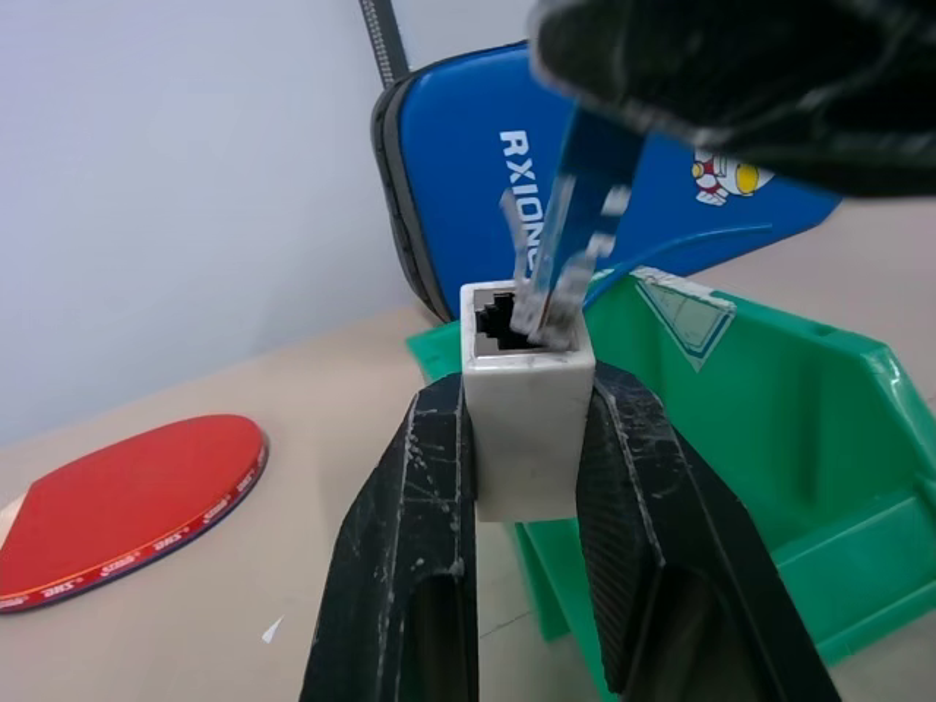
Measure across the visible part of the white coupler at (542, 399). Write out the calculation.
Actual span ≈ 1.6 cm
Edges: (467, 403), (588, 398)
Span in pixels = sqrt((588 - 467)^2 + (403 - 398)^2) = 121 px
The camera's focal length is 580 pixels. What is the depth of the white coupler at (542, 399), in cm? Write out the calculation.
Distance from the camera = focal length * actual span / span in pixels = 580 * 1.6 / 121 = 7.7 cm
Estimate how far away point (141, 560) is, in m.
0.296
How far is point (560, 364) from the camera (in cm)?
7.5
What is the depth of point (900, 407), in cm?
16.1
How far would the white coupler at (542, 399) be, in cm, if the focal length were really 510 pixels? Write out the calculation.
Distance from the camera = focal length * actual span / span in pixels = 510 * 1.6 / 121 = 6.7 cm
